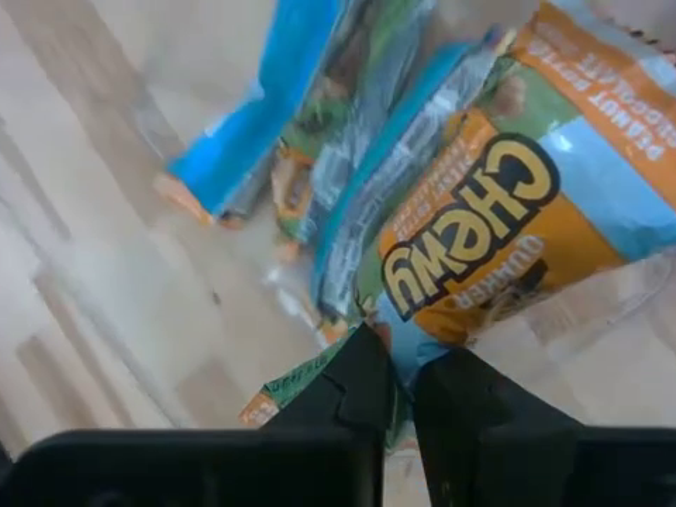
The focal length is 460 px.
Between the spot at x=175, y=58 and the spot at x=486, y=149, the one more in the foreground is the spot at x=486, y=149.
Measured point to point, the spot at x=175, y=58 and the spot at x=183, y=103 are 0.9 in apart.
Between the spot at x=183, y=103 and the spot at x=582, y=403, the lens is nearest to the spot at x=582, y=403.
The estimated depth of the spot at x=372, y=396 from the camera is 2.6 in.
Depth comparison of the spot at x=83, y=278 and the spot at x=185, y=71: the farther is the spot at x=83, y=278.
